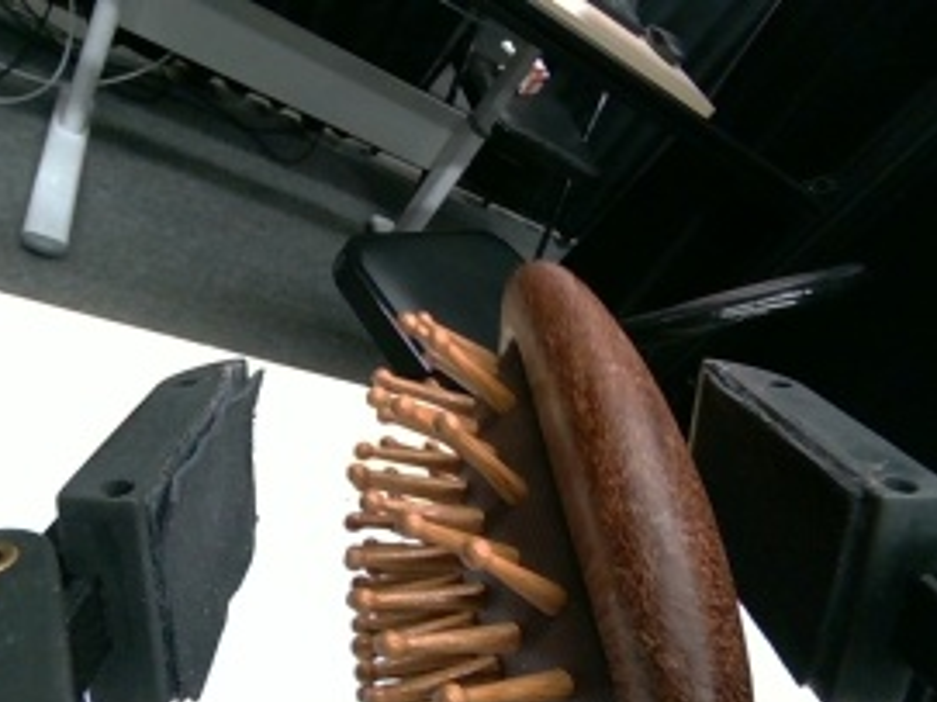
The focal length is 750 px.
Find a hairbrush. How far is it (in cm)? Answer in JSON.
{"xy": [551, 648], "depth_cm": 6.7}
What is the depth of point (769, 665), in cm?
44.6
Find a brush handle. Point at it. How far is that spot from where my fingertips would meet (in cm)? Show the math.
Where the fingertips would meet: pixel (488, 464), depth: about 11.4 cm
Brush handle: pixel (637, 510), depth: about 6.1 cm
Ahead = object depth - fingertip depth = 6.1 - 11.4 = -5.3 cm
Right of the fingertips: about 0.8 cm
Down from the fingertips: about 0.0 cm
Distance = sqrt(ahead^2 + right^2 + down^2) = sqrt((-5.3)^2 + 0.8^2 + 0.0^2) = 5.4 cm
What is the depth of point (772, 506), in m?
0.086
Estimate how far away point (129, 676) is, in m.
0.079
